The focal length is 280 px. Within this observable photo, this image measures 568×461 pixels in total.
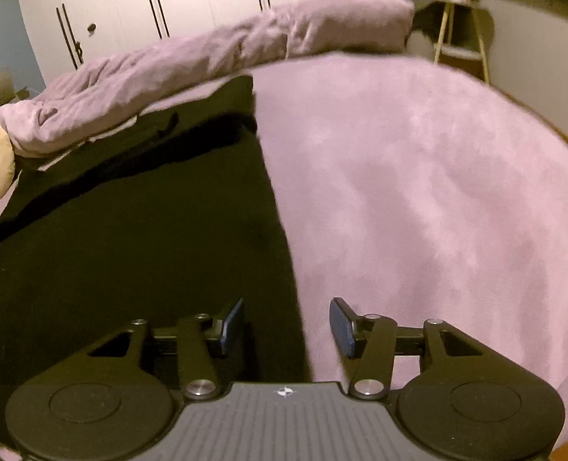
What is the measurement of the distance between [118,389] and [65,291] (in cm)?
20.2

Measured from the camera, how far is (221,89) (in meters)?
0.422

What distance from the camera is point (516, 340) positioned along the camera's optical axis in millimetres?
109

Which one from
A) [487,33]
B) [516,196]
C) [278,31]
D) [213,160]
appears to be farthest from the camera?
[487,33]

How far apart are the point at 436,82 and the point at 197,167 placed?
41.2cm

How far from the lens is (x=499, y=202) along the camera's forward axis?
0.576ft

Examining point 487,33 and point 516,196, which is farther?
point 487,33

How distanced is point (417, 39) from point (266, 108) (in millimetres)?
2021

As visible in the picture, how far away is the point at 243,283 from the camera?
16.9 centimetres

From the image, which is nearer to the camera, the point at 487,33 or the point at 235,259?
the point at 235,259

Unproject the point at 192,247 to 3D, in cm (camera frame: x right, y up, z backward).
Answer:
(-6.6, -1.2, -19.8)

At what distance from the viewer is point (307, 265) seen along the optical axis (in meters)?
0.177

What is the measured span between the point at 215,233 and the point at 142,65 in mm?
635

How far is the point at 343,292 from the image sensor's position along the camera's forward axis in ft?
0.519

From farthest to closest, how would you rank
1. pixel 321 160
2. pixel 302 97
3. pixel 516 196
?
pixel 302 97, pixel 321 160, pixel 516 196

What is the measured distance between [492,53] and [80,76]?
2.341m

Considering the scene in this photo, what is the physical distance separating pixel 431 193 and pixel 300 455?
20.1cm

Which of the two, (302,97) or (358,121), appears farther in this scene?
(302,97)

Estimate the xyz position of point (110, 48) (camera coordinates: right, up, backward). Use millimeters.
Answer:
(-1371, 1446, -1593)

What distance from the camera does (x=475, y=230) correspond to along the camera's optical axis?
0.163 m

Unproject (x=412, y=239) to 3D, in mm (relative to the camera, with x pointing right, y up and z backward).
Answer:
(82, -6, -169)

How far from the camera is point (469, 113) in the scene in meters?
0.291

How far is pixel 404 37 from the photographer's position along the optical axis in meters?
0.540
